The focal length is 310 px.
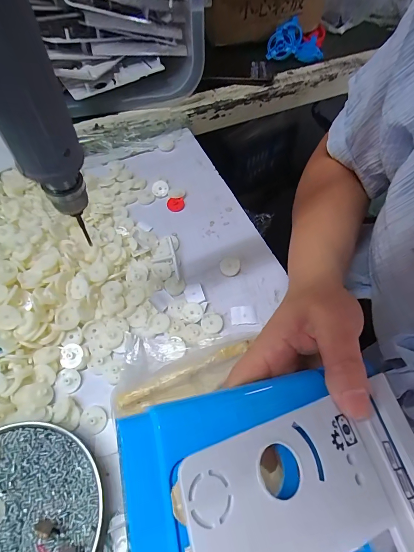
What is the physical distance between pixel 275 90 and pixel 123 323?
48.3 centimetres

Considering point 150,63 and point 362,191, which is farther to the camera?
point 150,63

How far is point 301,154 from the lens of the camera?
1055 mm

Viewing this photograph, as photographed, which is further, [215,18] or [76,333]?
[215,18]

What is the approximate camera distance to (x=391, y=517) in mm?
145

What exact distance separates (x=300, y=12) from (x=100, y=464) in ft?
2.57

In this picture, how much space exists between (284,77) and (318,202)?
368 millimetres

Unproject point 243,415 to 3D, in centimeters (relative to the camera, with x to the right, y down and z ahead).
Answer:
(1.8, 7.0, 15.5)

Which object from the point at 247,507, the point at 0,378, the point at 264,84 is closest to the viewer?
the point at 247,507

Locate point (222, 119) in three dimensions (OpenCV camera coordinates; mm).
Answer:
(28, -272, 533)

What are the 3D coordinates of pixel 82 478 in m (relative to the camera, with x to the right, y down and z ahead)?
(-0.104, 0.169, 0.257)

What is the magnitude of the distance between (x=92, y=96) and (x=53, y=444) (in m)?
0.45

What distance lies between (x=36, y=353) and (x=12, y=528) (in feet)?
0.45

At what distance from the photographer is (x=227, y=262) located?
1.203 ft

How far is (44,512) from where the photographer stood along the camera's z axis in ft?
0.81

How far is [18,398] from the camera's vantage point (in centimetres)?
28.1

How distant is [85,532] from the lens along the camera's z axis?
238 mm

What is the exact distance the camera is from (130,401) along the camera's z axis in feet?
0.86

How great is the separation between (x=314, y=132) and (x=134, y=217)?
0.86 m

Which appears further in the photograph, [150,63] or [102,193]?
[150,63]

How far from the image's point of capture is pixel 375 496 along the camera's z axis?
5.77 inches

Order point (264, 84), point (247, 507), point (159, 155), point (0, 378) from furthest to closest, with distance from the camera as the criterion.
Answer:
point (264, 84)
point (159, 155)
point (0, 378)
point (247, 507)

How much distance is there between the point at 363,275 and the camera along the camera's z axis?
1.219 ft
